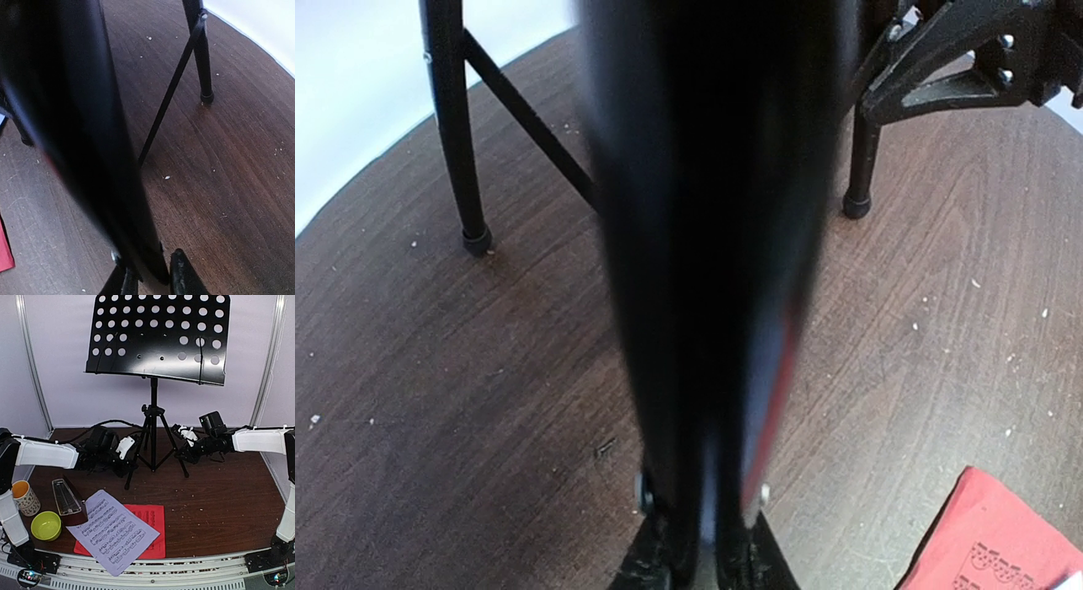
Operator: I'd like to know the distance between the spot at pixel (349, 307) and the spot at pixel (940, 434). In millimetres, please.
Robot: 383 mm
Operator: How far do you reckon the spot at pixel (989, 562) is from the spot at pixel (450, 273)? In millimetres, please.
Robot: 363 mm
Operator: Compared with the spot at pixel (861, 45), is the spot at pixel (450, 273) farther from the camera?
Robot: yes
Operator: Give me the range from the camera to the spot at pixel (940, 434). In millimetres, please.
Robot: 195 mm
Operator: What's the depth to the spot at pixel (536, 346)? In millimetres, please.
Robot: 211 mm
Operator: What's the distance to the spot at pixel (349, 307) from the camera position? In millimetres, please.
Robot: 216 mm
